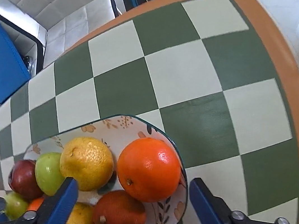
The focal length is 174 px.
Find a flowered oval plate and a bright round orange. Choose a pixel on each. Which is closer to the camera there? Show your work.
Flowered oval plate: at (162, 219), depth ≈ 17.2 cm
Bright round orange: at (148, 169), depth ≈ 13.5 cm
Comparison: 13.5 < 17.2
Closer: bright round orange
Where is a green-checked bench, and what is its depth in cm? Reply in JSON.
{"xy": [190, 77], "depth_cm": 18.7}
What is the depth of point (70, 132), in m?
0.213
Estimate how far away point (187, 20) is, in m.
0.190
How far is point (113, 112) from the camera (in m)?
0.221
